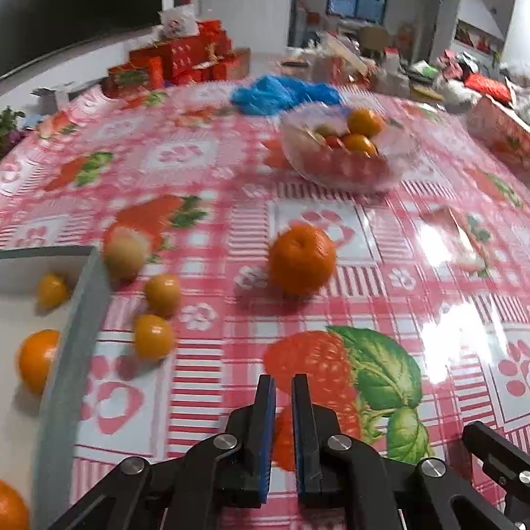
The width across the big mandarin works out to 4 cm.
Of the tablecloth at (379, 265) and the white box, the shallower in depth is the white box.
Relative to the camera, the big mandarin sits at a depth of 16 cm.
